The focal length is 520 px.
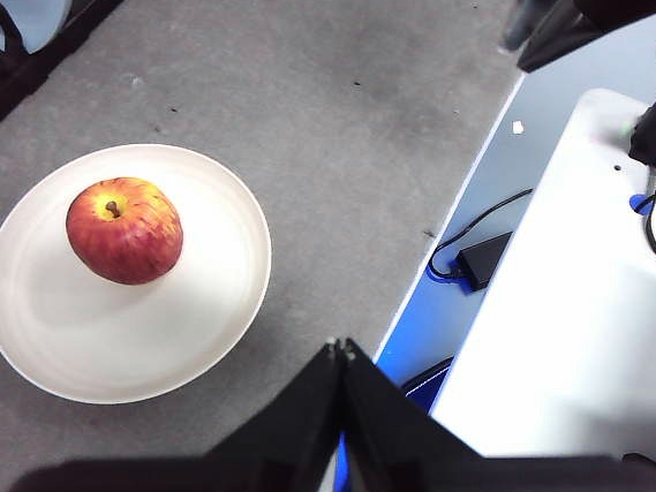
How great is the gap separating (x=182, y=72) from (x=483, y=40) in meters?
0.286

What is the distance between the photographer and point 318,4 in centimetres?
52.5

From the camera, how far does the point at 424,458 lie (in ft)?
0.184

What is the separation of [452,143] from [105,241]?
0.291m

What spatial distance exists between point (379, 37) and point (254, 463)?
50.7 centimetres

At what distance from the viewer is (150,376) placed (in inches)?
14.38

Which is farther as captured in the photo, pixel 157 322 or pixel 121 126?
pixel 121 126

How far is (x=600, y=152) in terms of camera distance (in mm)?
446

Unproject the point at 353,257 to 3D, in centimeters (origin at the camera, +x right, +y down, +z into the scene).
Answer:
(2.0, 0.9, 41.2)

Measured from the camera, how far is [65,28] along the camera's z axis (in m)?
0.475

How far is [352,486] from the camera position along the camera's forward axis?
109 millimetres

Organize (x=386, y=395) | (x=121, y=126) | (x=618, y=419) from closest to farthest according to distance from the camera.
(x=386, y=395) → (x=618, y=419) → (x=121, y=126)

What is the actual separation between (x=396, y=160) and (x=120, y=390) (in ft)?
0.911

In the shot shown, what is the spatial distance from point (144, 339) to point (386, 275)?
18.4 cm

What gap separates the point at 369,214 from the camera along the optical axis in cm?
42.8

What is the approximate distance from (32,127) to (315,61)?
0.835 ft

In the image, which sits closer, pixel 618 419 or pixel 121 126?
pixel 618 419

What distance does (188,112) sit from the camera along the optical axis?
46.9 centimetres

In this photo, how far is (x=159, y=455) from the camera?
13.92 inches

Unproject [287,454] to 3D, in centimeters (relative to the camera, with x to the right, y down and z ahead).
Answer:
(-0.6, 3.1, 7.9)

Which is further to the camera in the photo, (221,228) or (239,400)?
(221,228)

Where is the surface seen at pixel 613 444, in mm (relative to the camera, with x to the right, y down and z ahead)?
(195, 135, 353)

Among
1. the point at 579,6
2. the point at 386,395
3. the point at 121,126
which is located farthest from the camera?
the point at 121,126
